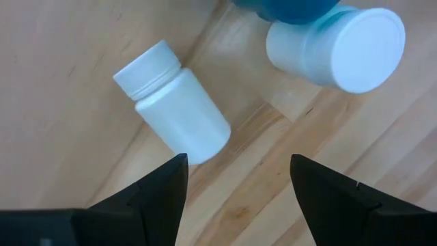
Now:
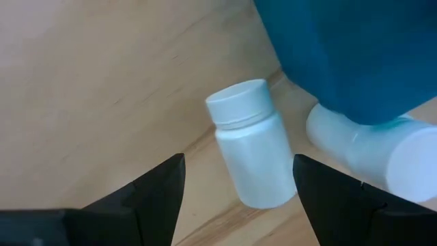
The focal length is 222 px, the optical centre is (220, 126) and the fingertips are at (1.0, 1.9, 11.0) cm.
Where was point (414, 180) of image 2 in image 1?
[362, 70]
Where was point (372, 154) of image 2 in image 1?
[319, 54]
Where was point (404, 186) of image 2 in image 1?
[353, 80]
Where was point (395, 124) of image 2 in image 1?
[337, 18]
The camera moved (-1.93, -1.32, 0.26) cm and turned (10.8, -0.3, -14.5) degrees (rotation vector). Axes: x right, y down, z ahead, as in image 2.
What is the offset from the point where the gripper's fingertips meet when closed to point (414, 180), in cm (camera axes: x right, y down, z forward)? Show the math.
In image 1: (362, 70)
Lens distortion: small
Corrected for the turn = (362, 70) rotated by (-10.8, 0.3, 14.5) degrees = (366, 149)
Shift in x = 366 − 414 = -48 px
Pixels from centre = 366 − 220 = 146 px
Depth = (focal length × move right − pixels from centre × move ahead) ÷ shift = (222 × (-1.93) − 146 × 0.26) ÷ (-48) = (-428.46 − 37.96) ÷ (-48) = -466.42 ÷ (-48) = 9.7 cm
Right of the camera = (x − centre x) × depth ÷ focal length = (414 − 220) × 9.7 ÷ 222 = 8.5 cm
Down from the camera = (y − centre y) × depth ÷ focal length = (180 − 126) × 9.7 ÷ 222 = 2.4 cm
Offset = (right, down, depth) − fingertips = (8.5, 2.4, 9.7) − (1.0, 1.9, 11.0) = (7.5, 0.5, -1.3) cm
Would closing now pinch that exact spot? no
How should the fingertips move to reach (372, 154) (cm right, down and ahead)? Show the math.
In image 1: (319, 54)
Lens distortion: small
Corrected for the turn = (319, 54) rotated by (-10.8, 0.3, 14.5) degrees = (327, 124)
Shift in x = 327 − 372 = -45 px
Pixels from centre = 327 − 220 = 107 px
Depth = (focal length × move right − pixels from centre × move ahead) ÷ shift = (222 × (-1.93) − 107 × 0.26) ÷ (-45) = (-428.46 − 27.82) ÷ (-45) = -456.28 ÷ (-45) = 10.1 cm
Right of the camera = (x − centre x) × depth ÷ focal length = (372 − 220) × 10.1 ÷ 222 = 6.9 cm
Down from the camera = (y − centre y) × depth ÷ focal length = (154 − 126) × 10.1 ÷ 222 = 1.3 cm
Offset = (right, down, depth) − fingertips = (6.9, 1.3, 10.1) − (1.0, 1.9, 11.0) = (5.9, -0.6, -0.9) cm
Would closing now pinch that exact spot? no
